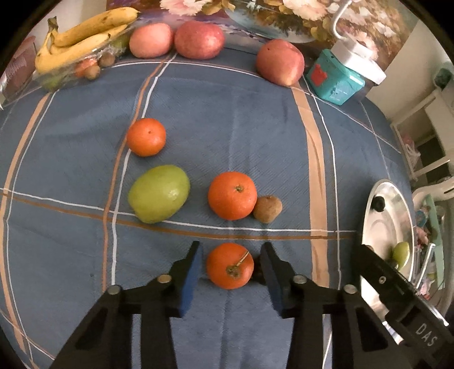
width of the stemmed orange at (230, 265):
1.4 inches
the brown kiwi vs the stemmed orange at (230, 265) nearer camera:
the stemmed orange
